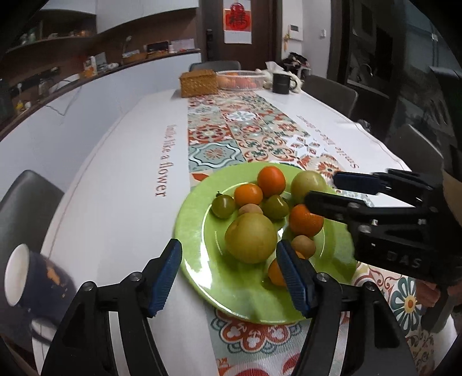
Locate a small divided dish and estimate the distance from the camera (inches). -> Not visible
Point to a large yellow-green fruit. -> (x=250, y=238)
